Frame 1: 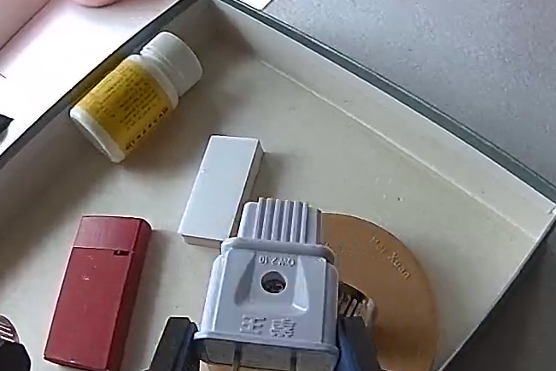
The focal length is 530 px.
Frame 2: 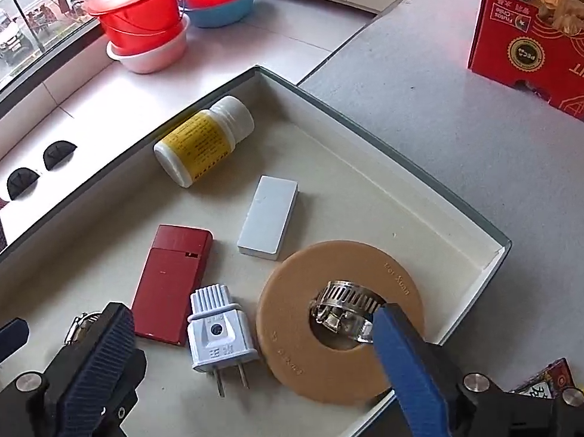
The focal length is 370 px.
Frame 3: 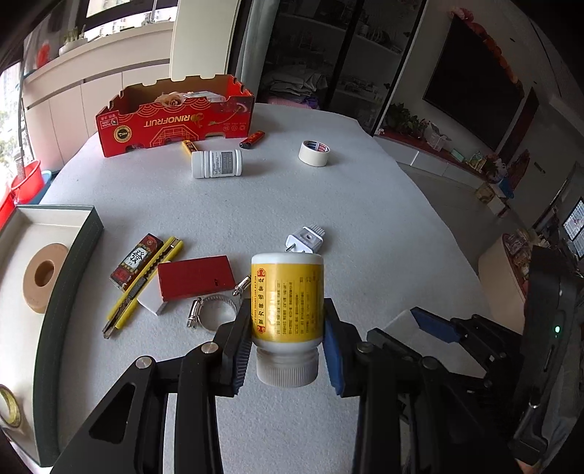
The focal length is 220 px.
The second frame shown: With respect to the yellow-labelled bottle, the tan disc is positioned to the right in the frame.
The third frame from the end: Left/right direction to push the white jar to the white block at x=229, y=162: right.
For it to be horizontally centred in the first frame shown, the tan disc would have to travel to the left.
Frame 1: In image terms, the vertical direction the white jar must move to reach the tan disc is down.
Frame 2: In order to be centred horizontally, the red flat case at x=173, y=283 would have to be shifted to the right.
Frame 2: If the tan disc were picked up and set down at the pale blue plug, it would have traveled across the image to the left.
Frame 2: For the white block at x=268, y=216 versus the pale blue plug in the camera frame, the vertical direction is up.
